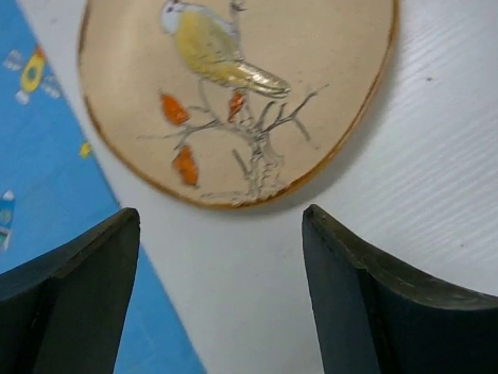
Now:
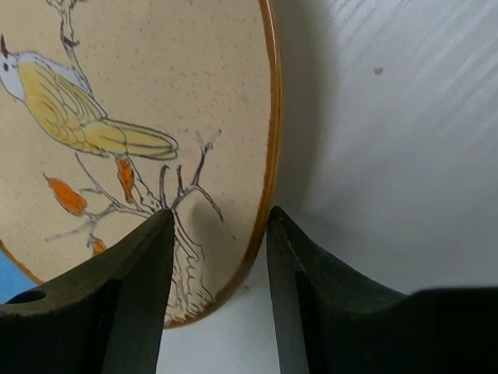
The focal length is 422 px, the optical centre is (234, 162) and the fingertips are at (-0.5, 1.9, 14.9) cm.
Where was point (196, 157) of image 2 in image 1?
[300, 100]
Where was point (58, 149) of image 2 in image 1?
[185, 74]
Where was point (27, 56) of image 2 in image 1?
[193, 7]
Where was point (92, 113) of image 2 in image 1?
[232, 55]
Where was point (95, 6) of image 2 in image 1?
out of view
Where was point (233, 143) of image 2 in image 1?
[335, 93]
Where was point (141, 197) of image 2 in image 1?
[242, 119]
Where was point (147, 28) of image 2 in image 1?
[299, 15]
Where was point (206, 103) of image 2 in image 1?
[323, 67]
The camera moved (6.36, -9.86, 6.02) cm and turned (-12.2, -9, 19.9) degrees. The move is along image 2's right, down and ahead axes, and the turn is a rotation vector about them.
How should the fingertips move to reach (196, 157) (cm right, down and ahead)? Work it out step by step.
Same point in image 1: (300, 100)
Lens distortion: small
With the camera's turn undone = (300, 100) rotated by (12.2, 9, -19.9) degrees = (331, -32)
Shift in y = -32 - 157 = -189 px
Pixels from centre = -32 - 162 = -194 px
Depth = (focal length * move down - pixels from centre * move ahead) / shift = (422 * (-9.86) - (-194) * 6.02) / (-189) = (-4160.92 - (-1167.88)) / (-189) = -2993.04 / (-189) = 15.8 cm
Right of the camera = (x - centre x) * depth / focal length = (196 - 234) * 15.8 / 422 = -1.4 cm
Down from the camera = (y - centre y) * depth / focal length = (157 - 162) * 15.8 / 422 = -0.2 cm
From the fingertips = (right, down, depth) - fingertips = (-1.4, -0.2, 15.8) - (-0.5, 1.9, 14.9) = (-0.9, -2.1, 0.9) cm
If I closed now, would that point be between the fingertips? no
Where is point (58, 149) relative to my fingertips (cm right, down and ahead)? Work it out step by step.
Same point in image 1: (185, 74)
Lens distortion: small
With the camera's turn undone = (185, 74) rotated by (12.2, 9, -19.9) degrees = (205, -10)
Shift in y = -10 - 149 = -159 px
Pixels from centre = -10 - 162 = -172 px
Depth = (focal length * move down - pixels from centre * move ahead) / shift = (422 * (-9.86) - (-172) * 6.02) / (-159) = (-4160.92 - (-1035.44)) / (-159) = -3125.48 / (-159) = 19.7 cm
Right of the camera = (x - centre x) * depth / focal length = (58 - 234) * 19.7 / 422 = -8.2 cm
Down from the camera = (y - centre y) * depth / focal length = (149 - 162) * 19.7 / 422 = -0.6 cm
From the fingertips = (right, down, depth) - fingertips = (-8.2, -0.6, 19.7) - (-0.5, 1.9, 14.9) = (-7.7, -2.5, 4.8) cm
If I closed now, would that point be between the fingertips? no
